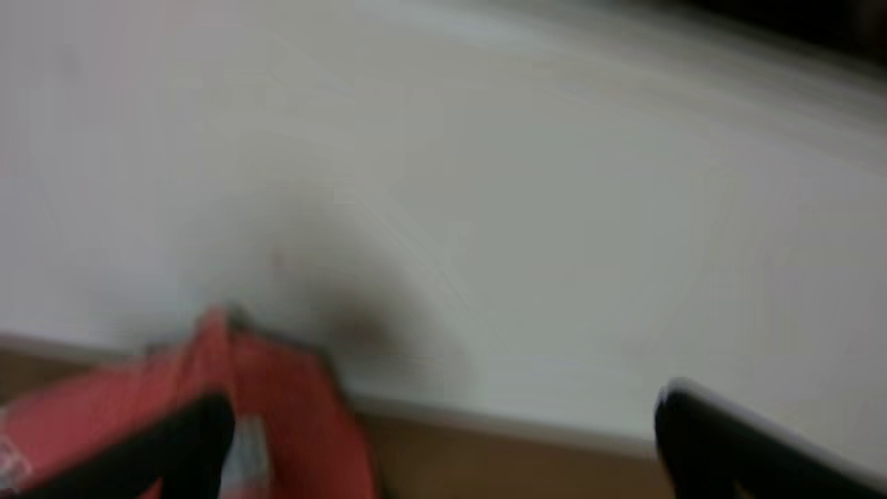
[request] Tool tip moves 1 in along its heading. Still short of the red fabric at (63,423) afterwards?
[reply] yep
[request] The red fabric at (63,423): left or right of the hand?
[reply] left
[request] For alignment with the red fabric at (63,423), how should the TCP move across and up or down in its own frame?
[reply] left by 7.1 in, down by 3.7 in
